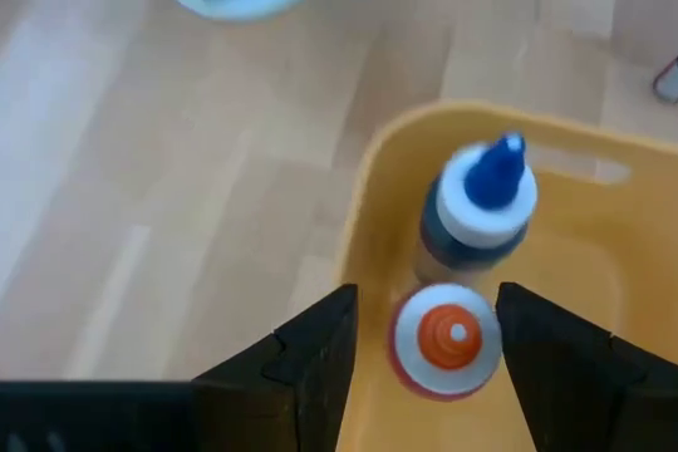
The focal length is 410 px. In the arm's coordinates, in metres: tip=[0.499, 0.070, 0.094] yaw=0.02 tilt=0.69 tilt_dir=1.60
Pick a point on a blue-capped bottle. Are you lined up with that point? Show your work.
Blue-capped bottle: at (486, 209)
Going straight down, the gripper lands at: (432, 300)
Offset right in the picture ≈ 0.015 m
Offset up in the picture ≈ 0.025 m
Picture right, in the arm's axes = (cos(yaw), sin(yaw)) = (cos(0.02), sin(0.02)) = (1.000, 0.020)
Picture up, in the arm's axes = (-sin(yaw), cos(yaw)) = (-0.020, 1.000)
Move = offset right · picture right + offset up · picture up = 0.015 · (1.000, 0.020) + 0.025 · (-0.020, 1.000) = (0.014, 0.025) m
New position = tip + move = (0.499, 0.070) + (0.014, 0.025) = (0.513, 0.095) m
Length of the move = √(0.014² + 0.025²) = 0.029 m
Lined up (within 0.02 m)? 0.029 ≥ 0.02, so no
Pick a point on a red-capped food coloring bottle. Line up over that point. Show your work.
Red-capped food coloring bottle: at (446, 342)
Going straight down, the gripper lands at: (432, 300)
Offset right in the picture ≈ 0.003 m
Offset up in the picture ≈ -0.011 m
Picture right, in the arm's axes = (cos(yaw), sin(yaw)) = (cos(0.02), sin(0.02)) = (1.000, 0.020)
Picture up, in the arm's axes = (-sin(yaw), cos(yaw)) = (-0.020, 1.000)
Move = offset right · picture right + offset up · picture up = 0.003 · (1.000, 0.020) + (-0.011) · (-0.020, 1.000) = (0.003, -0.011) m
New position = tip + move = (0.499, 0.070) + (0.003, -0.011) = (0.502, 0.059) m
Length of the move = √(0.003² + (-0.011)²) = 0.011 m
Lined up before the move (within 0.02 m)? 0.011 < 0.02, so yes
